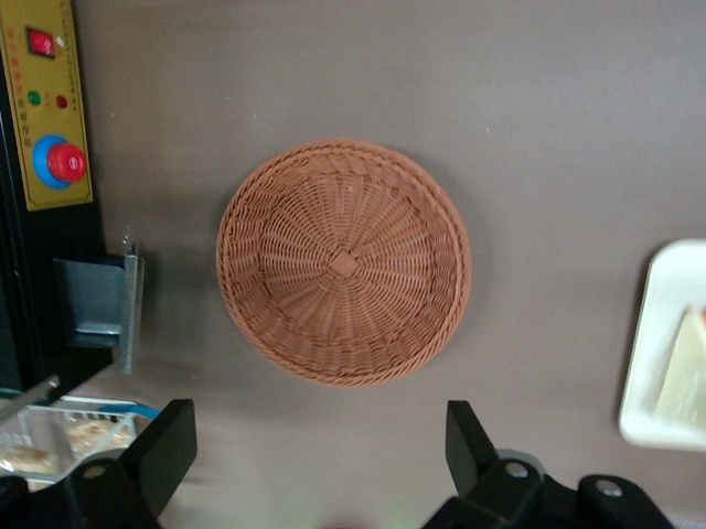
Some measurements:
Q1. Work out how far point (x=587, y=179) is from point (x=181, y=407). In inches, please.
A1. 18.9 in

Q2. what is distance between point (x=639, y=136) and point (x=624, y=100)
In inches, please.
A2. 1.6 in

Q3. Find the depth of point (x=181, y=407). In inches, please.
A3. 5.4 in

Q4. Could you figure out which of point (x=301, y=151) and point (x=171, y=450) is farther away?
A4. Point (x=301, y=151)

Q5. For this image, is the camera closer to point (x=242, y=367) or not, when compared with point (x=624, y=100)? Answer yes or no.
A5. No

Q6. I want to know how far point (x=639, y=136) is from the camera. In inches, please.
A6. 17.9 in

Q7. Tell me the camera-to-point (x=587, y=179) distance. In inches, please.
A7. 18.6 in

